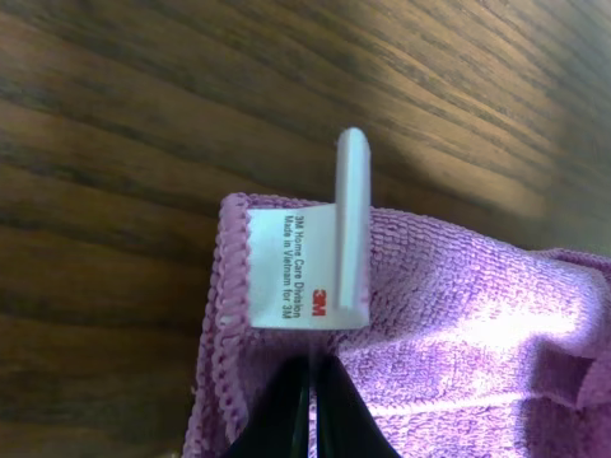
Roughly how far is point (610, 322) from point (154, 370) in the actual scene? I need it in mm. about 145mm
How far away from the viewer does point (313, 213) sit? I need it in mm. about 85mm
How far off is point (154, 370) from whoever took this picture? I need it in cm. about 8cm
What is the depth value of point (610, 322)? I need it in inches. about 5in
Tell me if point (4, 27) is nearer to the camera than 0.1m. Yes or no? yes
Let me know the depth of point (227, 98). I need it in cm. about 8cm
